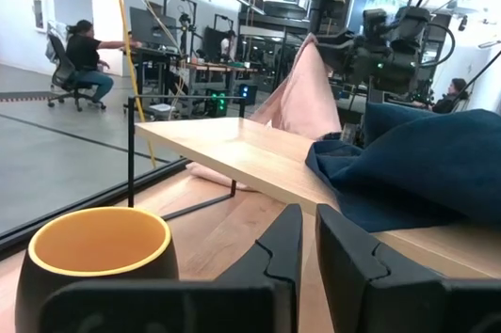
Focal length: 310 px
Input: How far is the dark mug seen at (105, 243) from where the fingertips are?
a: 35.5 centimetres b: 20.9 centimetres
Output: b
